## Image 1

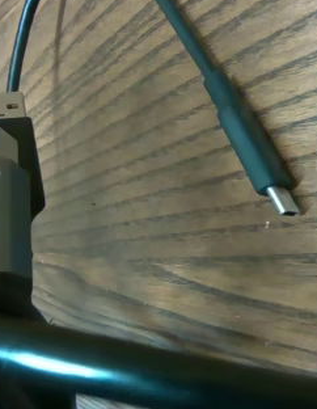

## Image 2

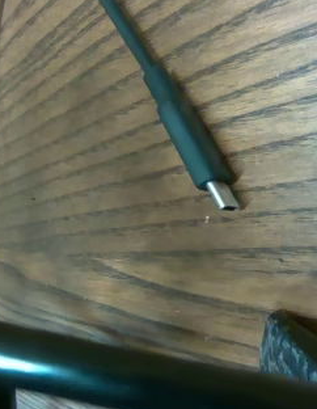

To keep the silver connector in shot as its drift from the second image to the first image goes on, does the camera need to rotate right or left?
right
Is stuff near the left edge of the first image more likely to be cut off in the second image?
yes
